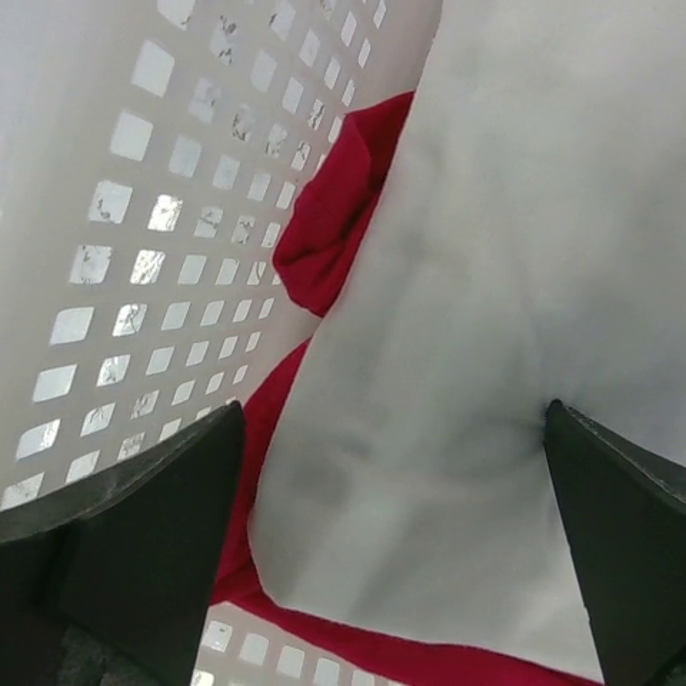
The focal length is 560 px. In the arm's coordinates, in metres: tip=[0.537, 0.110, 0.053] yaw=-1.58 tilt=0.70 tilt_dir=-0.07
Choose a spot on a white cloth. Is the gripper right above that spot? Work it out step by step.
White cloth: pixel (613, 232)
Spot straight below the gripper: (393, 422)
Offset right in the picture ≈ 0.056 m
Offset up in the picture ≈ 0.050 m
Picture right, in the arm's axes = (cos(yaw), sin(yaw)) = (cos(-1.58), sin(-1.58)) = (-0.009, -1.000)
Picture up, in the arm's axes = (-sin(yaw), cos(yaw)) = (1.000, -0.009)
Move = offset right × picture right + offset up × picture up = 0.056 × (-0.009, -1.000) + 0.050 × (1.000, -0.009) = (0.049, -0.056) m
Goal = tip + move = (0.537, 0.110) + (0.049, -0.056) = (0.586, 0.054) m
Length of the move = √(0.049² + (-0.056)²) = 0.074 m
Lined up (within 0.02 m)? 0.074 ≥ 0.02, so no
